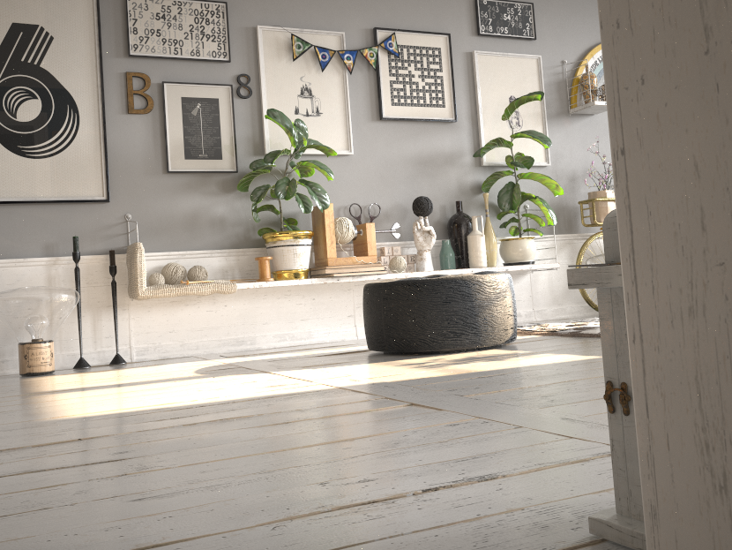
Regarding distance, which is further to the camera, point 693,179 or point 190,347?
point 190,347

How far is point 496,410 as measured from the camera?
190 cm

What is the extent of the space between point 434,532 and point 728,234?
0.64 meters

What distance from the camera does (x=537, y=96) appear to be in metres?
5.09

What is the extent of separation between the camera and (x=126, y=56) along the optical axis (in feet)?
14.3

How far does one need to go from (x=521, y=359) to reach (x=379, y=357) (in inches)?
29.4

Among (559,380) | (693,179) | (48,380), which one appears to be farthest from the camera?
(48,380)

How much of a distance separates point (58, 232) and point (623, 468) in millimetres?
3805

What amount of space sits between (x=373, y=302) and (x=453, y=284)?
15.7 inches

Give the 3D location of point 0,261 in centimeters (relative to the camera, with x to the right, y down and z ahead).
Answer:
(-190, -7, 401)

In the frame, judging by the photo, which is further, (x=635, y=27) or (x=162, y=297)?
(x=162, y=297)

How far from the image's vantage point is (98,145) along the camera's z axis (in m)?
4.25

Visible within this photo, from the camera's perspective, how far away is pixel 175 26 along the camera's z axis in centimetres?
447

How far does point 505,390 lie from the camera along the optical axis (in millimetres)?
2227

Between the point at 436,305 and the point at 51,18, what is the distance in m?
2.64

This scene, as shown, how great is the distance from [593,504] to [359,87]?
4.21m

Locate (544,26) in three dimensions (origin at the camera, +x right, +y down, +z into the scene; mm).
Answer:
(1305, -1818, 5668)

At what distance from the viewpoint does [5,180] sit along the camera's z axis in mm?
4036

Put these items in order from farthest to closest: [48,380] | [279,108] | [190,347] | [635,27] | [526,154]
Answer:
[526,154]
[279,108]
[190,347]
[48,380]
[635,27]

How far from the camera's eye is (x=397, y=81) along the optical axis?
16.7 feet

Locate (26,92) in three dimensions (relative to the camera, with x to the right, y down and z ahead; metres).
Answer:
(-1.82, -0.98, 4.10)

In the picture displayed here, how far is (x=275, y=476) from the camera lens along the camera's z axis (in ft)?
4.52

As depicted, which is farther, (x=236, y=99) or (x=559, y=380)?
(x=236, y=99)
